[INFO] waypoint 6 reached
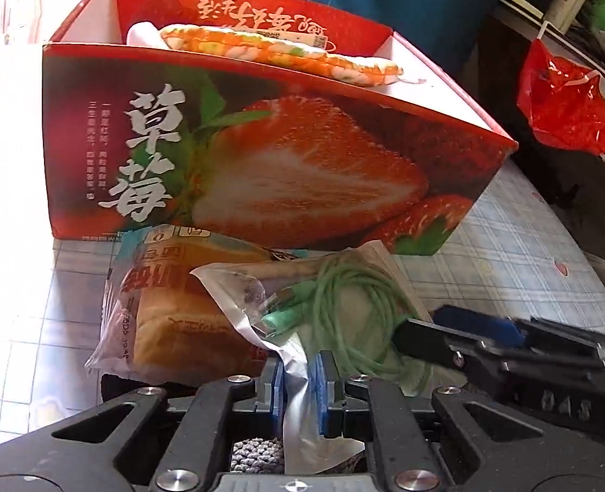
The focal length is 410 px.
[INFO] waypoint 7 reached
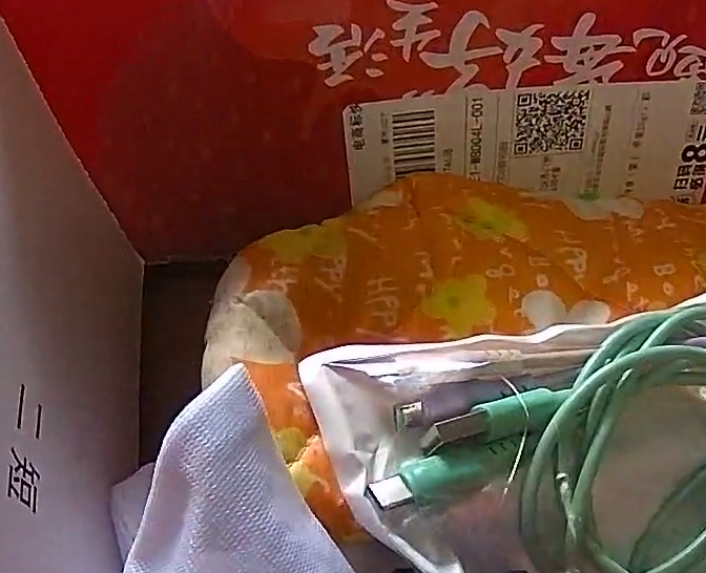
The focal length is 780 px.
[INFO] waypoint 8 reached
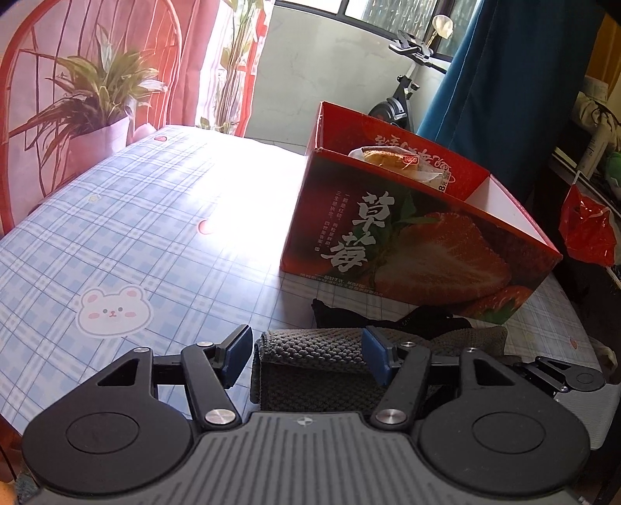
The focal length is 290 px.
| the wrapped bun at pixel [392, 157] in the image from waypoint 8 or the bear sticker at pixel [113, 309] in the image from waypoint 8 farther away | the wrapped bun |
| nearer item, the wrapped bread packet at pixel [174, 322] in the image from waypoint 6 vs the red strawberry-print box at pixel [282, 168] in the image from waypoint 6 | the wrapped bread packet |
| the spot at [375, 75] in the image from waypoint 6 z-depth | 31 cm |
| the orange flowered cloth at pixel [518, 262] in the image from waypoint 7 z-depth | 21 cm |
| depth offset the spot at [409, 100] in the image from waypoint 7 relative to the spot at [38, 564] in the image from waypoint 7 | 8 cm |
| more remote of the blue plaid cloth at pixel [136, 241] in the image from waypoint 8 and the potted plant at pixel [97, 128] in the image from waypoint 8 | the potted plant |
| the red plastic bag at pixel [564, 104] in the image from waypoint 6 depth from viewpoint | 42 cm |
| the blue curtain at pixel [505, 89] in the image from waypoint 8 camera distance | 39 cm |
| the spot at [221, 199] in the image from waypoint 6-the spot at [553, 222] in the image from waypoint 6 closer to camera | the spot at [221, 199] in the image from waypoint 6 |
